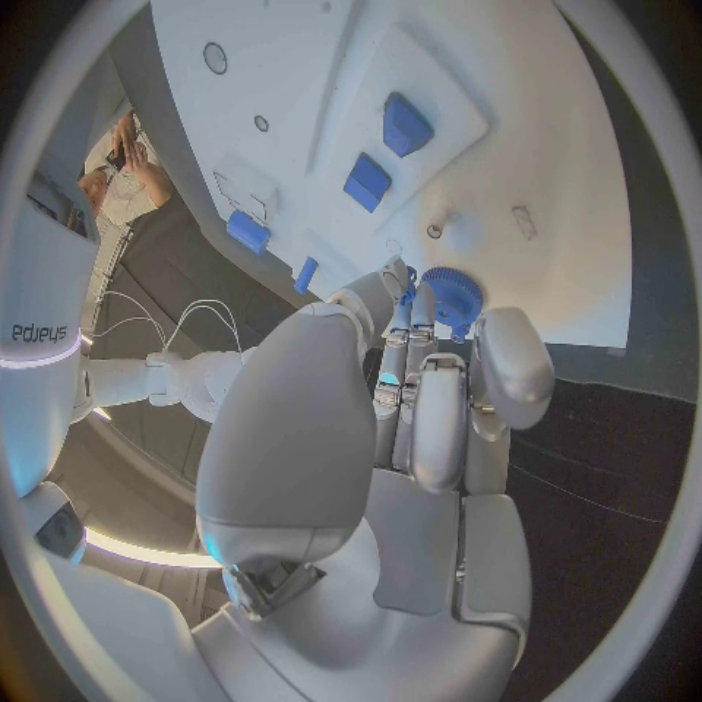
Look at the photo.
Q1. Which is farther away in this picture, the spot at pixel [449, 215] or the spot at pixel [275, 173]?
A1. the spot at pixel [275, 173]

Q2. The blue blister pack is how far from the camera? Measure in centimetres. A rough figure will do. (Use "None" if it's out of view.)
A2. None

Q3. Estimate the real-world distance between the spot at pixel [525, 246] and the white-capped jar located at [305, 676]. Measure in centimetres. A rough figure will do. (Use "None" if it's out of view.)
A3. None

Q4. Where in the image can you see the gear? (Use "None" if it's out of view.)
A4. [451, 300]

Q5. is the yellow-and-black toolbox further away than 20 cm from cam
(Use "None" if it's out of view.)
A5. None

